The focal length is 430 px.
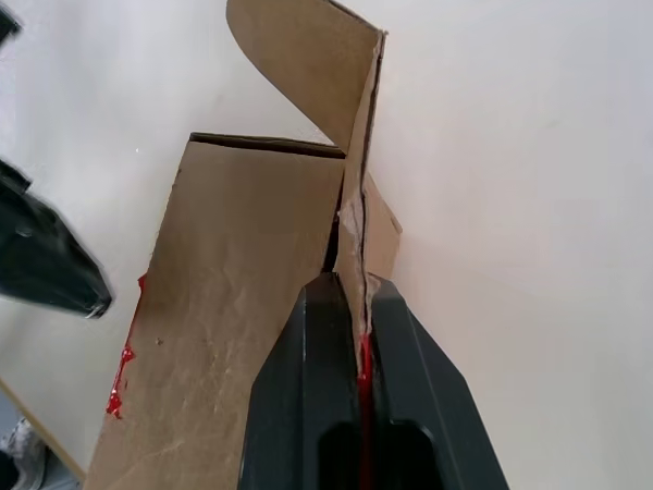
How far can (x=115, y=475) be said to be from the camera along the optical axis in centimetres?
10.4

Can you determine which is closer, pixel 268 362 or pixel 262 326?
pixel 268 362

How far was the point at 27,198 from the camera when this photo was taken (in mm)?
125

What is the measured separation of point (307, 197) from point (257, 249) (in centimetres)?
1.9

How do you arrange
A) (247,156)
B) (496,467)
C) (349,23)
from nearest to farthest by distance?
1. (496,467)
2. (349,23)
3. (247,156)

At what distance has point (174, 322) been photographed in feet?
0.369

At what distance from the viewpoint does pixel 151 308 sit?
0.119 metres

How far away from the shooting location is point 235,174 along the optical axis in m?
0.119

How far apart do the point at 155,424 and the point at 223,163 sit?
71 millimetres

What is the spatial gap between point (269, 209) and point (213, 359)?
4.1cm

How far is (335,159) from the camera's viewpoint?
0.114m

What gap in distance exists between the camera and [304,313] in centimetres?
7.3

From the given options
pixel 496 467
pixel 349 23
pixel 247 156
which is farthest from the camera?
pixel 247 156

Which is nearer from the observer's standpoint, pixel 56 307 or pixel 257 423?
pixel 257 423

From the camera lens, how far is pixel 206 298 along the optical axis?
0.112m

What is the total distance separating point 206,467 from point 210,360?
25 millimetres

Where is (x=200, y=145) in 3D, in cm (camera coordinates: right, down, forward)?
(-3.8, -3.0, 12.8)

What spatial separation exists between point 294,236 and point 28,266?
72mm

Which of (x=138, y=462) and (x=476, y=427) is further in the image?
(x=138, y=462)

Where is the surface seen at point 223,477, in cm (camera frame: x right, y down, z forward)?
(-2.4, 5.3, 9.7)

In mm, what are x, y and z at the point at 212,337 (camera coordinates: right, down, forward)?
(-29, 23, 108)

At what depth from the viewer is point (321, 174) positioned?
11.3cm

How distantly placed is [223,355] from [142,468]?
0.112ft
